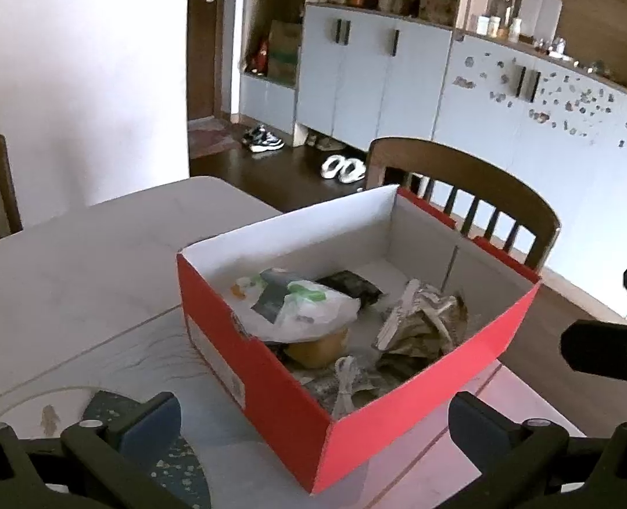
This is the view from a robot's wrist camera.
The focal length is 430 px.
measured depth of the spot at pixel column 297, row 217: 0.442 m.
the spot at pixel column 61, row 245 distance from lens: 0.542 m.
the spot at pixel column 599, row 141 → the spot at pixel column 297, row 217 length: 1.669 m.
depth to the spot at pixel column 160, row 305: 0.472 m.
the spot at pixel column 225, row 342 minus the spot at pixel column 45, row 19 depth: -0.539 m.
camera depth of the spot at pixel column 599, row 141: 1.492 m.
